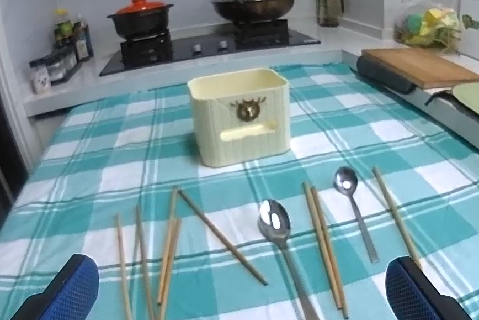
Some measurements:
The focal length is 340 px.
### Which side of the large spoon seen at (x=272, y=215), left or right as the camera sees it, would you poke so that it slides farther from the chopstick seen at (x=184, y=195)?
left

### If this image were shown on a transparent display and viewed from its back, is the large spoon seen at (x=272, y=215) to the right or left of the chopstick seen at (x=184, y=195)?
left

